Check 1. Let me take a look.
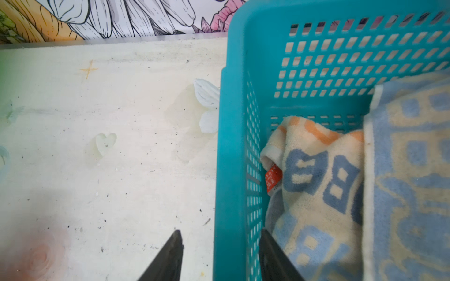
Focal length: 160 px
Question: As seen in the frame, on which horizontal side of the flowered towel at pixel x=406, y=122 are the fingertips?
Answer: left

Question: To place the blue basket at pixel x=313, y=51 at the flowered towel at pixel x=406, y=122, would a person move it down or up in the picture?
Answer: down

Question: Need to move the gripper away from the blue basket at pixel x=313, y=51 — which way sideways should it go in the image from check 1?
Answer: left

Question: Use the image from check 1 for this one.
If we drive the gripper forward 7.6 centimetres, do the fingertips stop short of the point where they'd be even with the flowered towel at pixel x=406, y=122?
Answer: no

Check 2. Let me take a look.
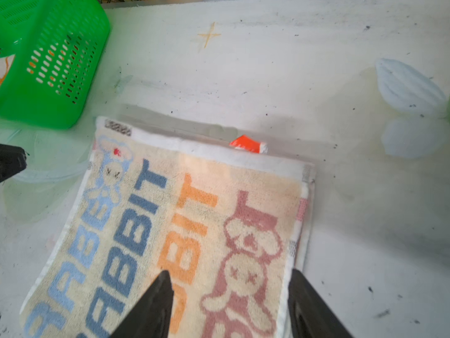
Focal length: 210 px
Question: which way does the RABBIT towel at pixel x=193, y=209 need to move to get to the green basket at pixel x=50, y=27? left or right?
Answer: left

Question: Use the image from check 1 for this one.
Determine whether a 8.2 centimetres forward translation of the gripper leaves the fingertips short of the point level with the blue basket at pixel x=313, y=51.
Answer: yes

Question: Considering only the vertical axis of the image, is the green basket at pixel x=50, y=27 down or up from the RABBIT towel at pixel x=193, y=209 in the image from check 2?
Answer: up

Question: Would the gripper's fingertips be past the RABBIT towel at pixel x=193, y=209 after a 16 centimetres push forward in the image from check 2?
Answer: yes

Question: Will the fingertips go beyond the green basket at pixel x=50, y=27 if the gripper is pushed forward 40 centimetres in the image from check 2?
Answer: yes

